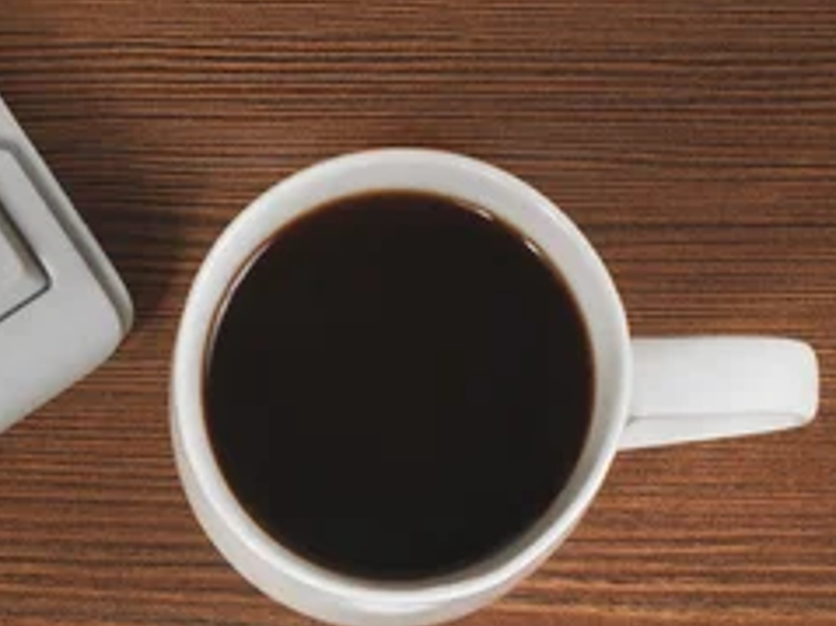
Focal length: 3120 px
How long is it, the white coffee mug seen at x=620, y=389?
10.9cm
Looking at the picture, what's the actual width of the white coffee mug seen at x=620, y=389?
7.7cm
